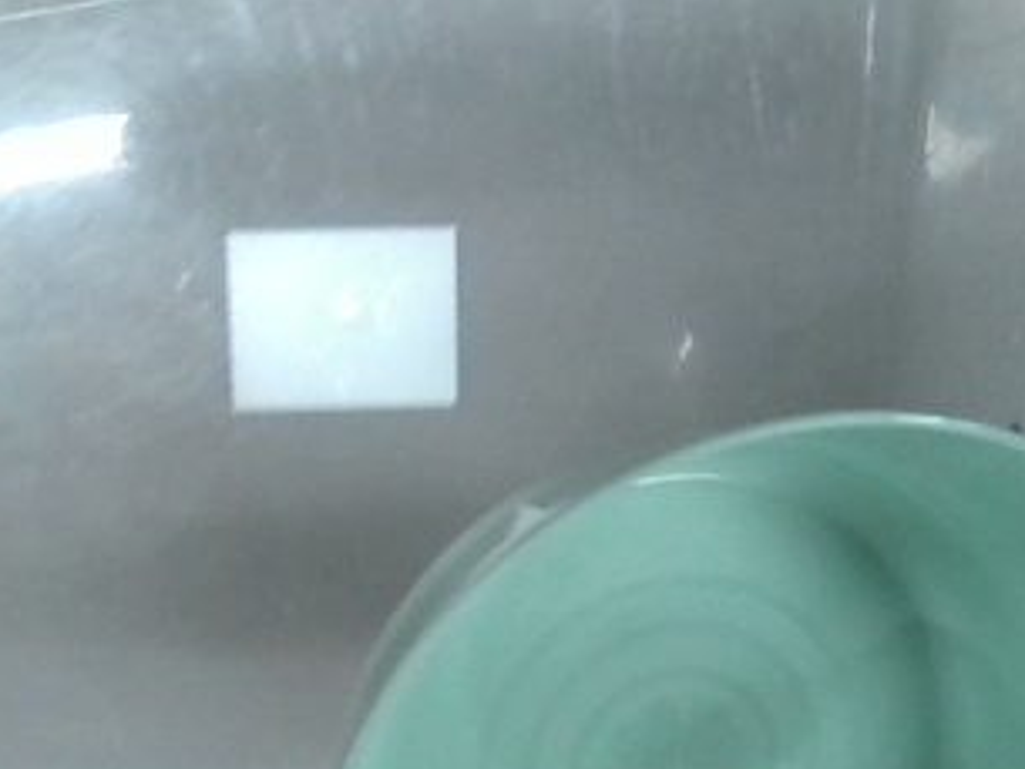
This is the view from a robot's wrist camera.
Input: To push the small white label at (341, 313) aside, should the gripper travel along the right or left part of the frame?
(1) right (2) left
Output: (2)
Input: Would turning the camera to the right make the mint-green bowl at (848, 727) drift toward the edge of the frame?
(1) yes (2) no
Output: (2)
